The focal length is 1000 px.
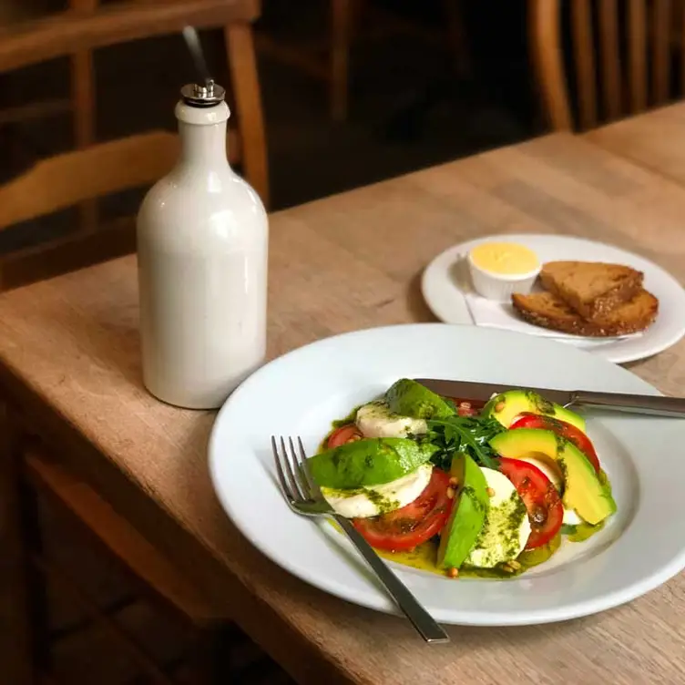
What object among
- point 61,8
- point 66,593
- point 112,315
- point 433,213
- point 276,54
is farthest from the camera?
point 276,54

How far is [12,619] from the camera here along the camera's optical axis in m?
1.36

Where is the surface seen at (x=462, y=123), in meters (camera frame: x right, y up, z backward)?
(0.42, 0.77, -3.51)

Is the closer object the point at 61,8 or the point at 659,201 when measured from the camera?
the point at 659,201

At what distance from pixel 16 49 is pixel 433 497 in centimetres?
78

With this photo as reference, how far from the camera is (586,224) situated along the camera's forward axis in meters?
1.25

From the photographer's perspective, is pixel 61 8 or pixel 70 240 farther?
pixel 61 8

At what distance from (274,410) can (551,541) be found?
254mm

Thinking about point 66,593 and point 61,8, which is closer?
point 66,593

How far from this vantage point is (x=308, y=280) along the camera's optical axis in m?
1.09

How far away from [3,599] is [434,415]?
3.65 ft

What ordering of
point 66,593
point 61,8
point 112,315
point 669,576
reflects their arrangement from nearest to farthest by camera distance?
point 669,576
point 112,315
point 66,593
point 61,8

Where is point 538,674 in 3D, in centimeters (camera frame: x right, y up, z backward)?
(13, -22, -65)

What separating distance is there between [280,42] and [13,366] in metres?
3.16

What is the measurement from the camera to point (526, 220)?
49.3 inches

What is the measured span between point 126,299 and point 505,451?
1.49 feet

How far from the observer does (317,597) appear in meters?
0.70

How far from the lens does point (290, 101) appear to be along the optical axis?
143 inches

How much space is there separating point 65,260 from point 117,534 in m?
0.44

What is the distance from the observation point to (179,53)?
390cm

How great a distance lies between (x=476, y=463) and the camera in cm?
74

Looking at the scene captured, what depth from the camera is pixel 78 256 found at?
1.40m

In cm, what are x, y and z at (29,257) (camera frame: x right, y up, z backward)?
(-44, 12, -139)
